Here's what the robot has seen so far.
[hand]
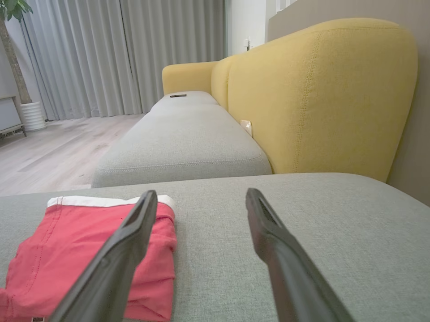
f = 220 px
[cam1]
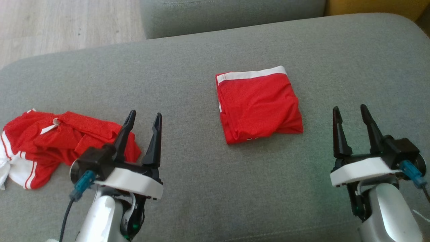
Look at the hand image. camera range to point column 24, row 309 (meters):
0.148
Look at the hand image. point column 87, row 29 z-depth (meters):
3.156
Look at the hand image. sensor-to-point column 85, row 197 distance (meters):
0.272
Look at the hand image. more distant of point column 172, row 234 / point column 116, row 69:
point column 116, row 69
